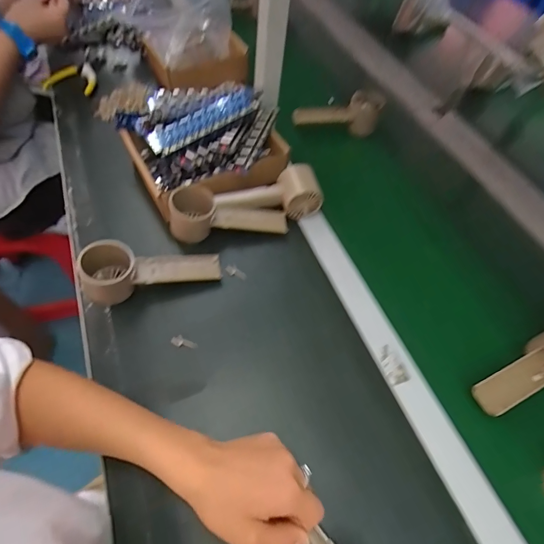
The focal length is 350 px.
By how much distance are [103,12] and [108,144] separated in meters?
0.514

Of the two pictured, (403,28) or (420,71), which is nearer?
(403,28)

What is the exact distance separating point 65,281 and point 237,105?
1132 mm

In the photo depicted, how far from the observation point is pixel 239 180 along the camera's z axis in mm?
479

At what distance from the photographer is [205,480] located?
26.2 cm

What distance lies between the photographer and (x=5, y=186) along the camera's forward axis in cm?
71.6

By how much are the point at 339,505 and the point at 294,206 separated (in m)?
0.363

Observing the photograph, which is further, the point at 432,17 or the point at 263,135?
the point at 432,17

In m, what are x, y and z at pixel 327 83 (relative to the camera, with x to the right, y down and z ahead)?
(0.175, -0.589, 1.092)

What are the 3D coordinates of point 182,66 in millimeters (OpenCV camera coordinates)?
(-164, -376, 640)

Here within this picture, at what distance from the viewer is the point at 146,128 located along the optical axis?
46.6 cm

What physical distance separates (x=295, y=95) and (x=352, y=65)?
0.202 metres

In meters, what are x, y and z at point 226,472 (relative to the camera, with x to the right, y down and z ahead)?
(-0.035, 0.153, 0.266)

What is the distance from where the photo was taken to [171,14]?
1.986 feet

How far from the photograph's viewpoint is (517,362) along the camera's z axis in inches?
15.27

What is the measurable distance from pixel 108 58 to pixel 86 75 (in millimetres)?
75

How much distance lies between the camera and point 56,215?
2.620ft

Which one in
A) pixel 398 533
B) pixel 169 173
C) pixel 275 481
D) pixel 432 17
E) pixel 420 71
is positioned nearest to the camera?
pixel 275 481

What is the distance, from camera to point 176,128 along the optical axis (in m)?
0.456

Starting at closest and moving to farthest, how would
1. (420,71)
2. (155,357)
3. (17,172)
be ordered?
1. (155,357)
2. (17,172)
3. (420,71)

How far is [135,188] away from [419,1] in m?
0.848

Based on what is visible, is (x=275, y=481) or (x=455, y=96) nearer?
(x=275, y=481)

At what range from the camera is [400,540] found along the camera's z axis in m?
0.344
